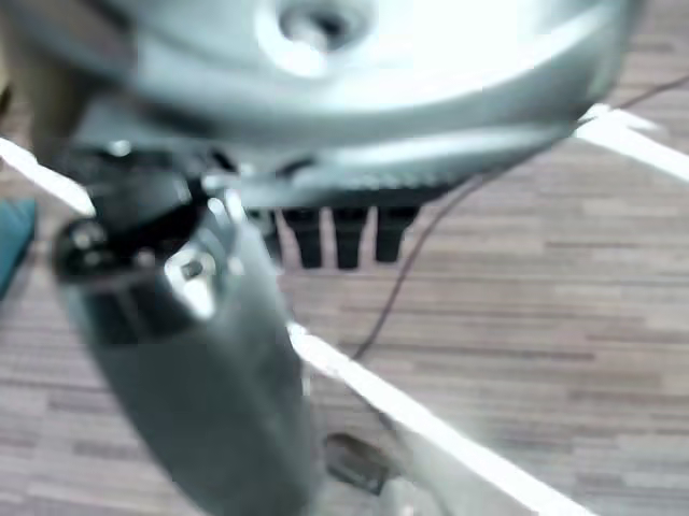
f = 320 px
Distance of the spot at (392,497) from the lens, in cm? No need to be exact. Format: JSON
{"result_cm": 50}
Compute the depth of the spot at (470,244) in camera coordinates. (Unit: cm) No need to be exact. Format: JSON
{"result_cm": 67}
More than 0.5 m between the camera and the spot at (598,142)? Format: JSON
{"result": true}
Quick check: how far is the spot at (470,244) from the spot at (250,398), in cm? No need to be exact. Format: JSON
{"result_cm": 66}
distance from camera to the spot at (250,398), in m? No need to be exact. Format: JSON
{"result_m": 0.08}
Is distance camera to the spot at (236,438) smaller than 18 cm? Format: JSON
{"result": true}
